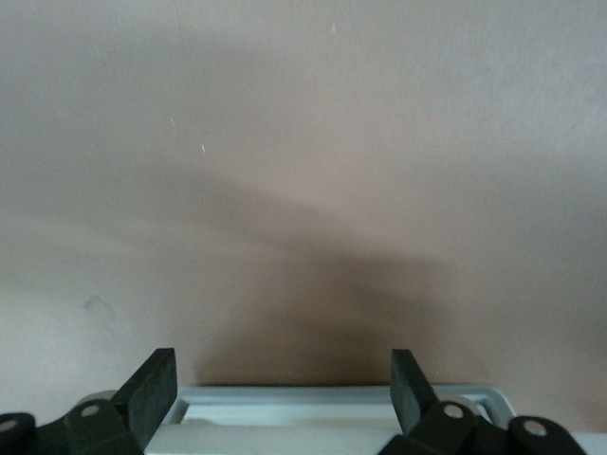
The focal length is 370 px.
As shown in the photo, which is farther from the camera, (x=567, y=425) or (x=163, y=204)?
(x=567, y=425)

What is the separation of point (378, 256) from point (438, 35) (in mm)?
143

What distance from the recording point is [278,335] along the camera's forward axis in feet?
0.994

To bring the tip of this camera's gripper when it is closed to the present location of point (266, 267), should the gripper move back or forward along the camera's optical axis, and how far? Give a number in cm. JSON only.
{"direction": "forward", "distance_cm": 11.3}

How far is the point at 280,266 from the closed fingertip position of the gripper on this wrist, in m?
0.117

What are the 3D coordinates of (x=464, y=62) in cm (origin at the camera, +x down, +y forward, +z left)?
(-9.7, 20.8, -9.0)

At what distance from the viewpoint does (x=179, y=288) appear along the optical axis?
0.293 metres

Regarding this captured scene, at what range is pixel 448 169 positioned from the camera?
0.767 feet

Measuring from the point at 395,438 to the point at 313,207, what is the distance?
7.04 inches

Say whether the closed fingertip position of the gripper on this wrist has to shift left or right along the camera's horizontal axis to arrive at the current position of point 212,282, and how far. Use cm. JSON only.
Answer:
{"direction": "left", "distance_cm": 6.3}

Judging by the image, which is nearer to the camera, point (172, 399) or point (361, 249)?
point (172, 399)

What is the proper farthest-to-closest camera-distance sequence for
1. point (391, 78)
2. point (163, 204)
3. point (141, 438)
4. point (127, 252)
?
point (127, 252) → point (163, 204) → point (391, 78) → point (141, 438)

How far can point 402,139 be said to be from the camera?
229 millimetres

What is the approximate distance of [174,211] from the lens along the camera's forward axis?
0.871 ft

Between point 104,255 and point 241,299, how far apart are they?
4.43 inches

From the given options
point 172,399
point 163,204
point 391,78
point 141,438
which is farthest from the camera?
point 163,204

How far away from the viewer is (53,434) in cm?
10.2

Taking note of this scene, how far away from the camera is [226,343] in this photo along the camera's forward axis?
12.30 inches

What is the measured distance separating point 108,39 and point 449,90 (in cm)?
20.7

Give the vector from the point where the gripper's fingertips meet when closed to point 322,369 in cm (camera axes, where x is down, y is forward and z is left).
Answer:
(5.6, 15.0, -2.4)

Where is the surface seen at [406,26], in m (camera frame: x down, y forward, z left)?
(-0.115, 0.203, -0.056)

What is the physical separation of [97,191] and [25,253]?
0.094 metres

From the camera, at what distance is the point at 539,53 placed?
0.664ft

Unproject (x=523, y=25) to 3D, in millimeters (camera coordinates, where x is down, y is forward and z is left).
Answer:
(-112, 198, -117)

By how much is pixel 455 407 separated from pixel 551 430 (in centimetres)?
2.4

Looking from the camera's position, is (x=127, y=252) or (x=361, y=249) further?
(x=127, y=252)

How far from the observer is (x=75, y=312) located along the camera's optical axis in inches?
12.38
